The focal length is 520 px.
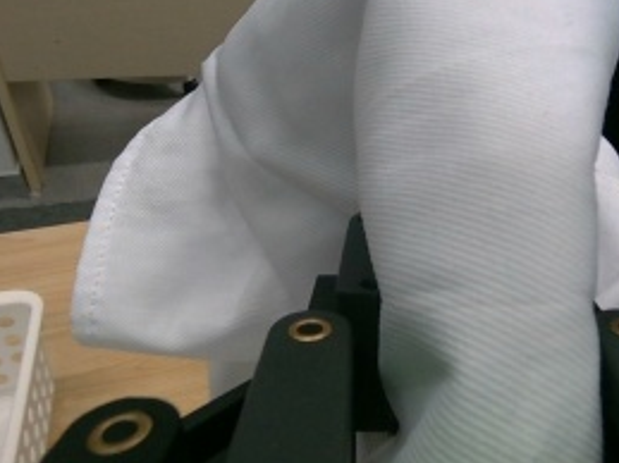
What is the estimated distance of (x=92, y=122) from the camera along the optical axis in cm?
191.9

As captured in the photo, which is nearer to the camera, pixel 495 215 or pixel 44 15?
pixel 495 215

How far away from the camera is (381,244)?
7.1 cm

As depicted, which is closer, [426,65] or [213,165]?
[426,65]

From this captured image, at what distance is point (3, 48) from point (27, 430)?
4.401 ft

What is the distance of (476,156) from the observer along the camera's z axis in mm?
63

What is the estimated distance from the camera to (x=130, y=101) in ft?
6.813

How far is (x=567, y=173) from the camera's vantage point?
0.062 meters

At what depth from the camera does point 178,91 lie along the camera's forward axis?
2168 millimetres

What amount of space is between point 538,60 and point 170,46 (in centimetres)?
153.5

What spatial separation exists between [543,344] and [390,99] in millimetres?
37

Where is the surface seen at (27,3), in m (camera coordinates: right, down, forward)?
(-0.658, -0.541, 1.308)

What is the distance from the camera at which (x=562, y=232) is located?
6.2 centimetres

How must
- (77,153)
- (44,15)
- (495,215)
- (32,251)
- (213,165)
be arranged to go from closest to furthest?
(495,215) < (213,165) < (32,251) < (44,15) < (77,153)

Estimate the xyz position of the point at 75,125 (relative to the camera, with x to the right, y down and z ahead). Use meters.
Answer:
(-0.795, -0.369, 1.900)

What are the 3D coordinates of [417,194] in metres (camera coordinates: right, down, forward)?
(0.014, -0.005, 0.067)

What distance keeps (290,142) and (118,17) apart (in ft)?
4.816

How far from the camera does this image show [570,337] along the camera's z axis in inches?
2.42

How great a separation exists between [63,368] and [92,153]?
1.507 metres

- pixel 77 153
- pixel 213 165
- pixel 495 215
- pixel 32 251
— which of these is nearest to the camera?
pixel 495 215

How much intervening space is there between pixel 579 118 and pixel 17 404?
0.291 metres

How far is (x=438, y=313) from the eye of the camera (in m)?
0.065
